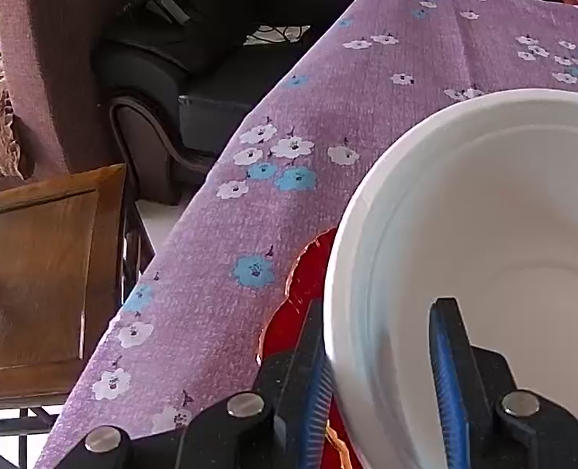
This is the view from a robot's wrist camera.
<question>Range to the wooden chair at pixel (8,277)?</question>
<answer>25.5 in</answer>
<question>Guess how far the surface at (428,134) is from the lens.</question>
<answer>5.1 in</answer>
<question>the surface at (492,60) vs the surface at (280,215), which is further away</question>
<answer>The surface at (492,60)</answer>
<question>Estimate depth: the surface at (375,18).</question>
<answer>19.7 in</answer>
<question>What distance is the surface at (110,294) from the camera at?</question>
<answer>24.1 in</answer>
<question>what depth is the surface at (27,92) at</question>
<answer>43.3 in</answer>
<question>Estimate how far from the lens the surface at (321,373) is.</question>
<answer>3.8 in</answer>
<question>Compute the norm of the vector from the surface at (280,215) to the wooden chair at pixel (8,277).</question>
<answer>22.8 in</answer>
